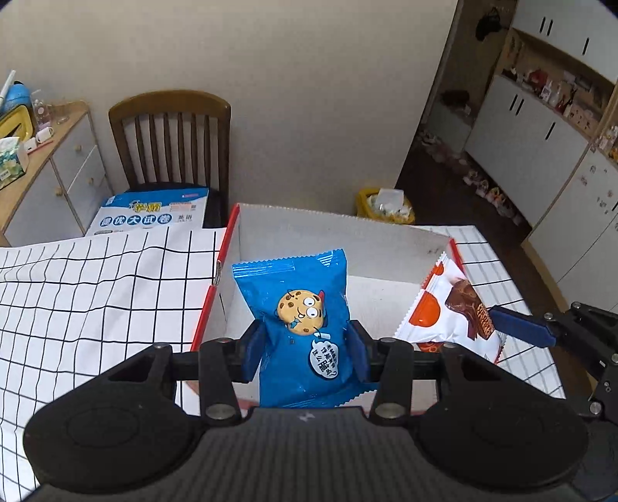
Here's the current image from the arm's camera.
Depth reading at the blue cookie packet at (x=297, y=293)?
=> 14.3 cm.
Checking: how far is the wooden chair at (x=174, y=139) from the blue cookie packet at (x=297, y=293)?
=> 97.9 cm.
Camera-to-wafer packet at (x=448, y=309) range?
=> 16.9 cm.
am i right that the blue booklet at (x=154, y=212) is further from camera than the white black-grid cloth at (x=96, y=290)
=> Yes.
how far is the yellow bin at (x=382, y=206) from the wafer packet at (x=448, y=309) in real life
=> 110.2 cm.
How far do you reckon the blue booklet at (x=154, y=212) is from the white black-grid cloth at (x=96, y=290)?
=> 58.2 cm.
